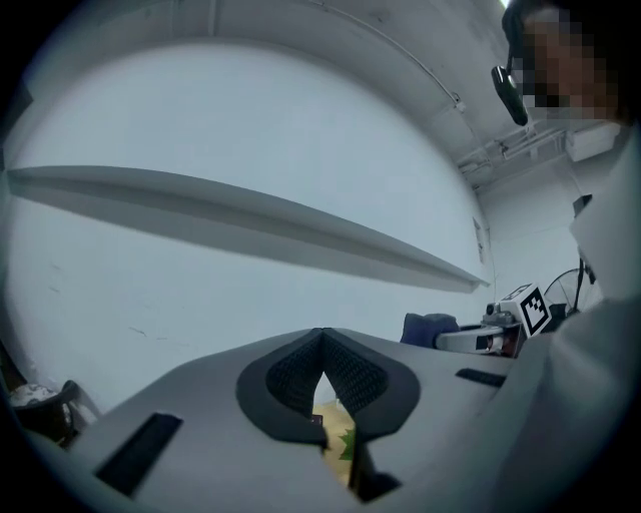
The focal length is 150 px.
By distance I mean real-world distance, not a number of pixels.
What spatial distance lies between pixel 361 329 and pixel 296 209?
22.46 inches

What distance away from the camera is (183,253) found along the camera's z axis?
40.7 cm

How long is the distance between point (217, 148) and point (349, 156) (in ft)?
1.597

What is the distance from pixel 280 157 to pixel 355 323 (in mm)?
704

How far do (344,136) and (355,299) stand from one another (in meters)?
0.736

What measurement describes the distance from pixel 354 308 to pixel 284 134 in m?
0.746

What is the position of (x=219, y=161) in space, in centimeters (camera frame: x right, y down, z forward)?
(-29.3, -27.0, 34.8)

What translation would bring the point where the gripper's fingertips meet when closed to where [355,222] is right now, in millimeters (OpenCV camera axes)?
(108, -164, 398)

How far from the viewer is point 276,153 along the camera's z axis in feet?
1.399

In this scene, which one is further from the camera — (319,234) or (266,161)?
(319,234)

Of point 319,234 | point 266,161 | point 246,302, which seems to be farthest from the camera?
point 319,234

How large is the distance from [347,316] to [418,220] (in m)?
0.592

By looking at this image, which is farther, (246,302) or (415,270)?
(415,270)

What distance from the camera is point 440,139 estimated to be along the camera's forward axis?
4.568ft

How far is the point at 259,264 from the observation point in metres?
0.512

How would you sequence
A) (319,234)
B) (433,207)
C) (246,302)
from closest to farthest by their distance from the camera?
(246,302)
(319,234)
(433,207)

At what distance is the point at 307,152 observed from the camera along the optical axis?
0.477 metres

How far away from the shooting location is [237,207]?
1.598 feet

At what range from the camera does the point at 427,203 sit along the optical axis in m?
0.787

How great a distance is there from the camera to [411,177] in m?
0.760

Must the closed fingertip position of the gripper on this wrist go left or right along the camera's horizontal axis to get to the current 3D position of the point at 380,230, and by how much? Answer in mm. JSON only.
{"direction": "right", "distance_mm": 215}

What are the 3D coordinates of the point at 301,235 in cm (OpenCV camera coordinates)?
(-7.7, -7.6, 59.2)

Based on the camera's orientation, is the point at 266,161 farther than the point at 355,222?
No

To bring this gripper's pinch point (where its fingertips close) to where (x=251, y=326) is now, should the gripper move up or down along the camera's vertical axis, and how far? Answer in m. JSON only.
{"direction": "down", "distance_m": 0.191}

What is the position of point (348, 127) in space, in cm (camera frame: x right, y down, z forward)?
(13.1, -62.6, 60.7)

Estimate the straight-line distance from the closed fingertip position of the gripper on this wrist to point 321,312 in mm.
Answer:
495

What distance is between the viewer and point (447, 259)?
0.792m
